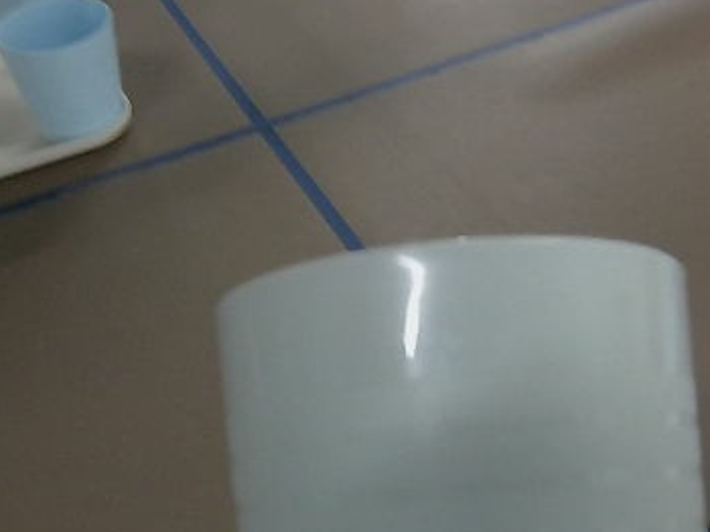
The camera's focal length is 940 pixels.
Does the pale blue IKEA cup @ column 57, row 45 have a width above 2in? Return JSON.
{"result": true}
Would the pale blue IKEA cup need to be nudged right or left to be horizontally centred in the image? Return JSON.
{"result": "right"}
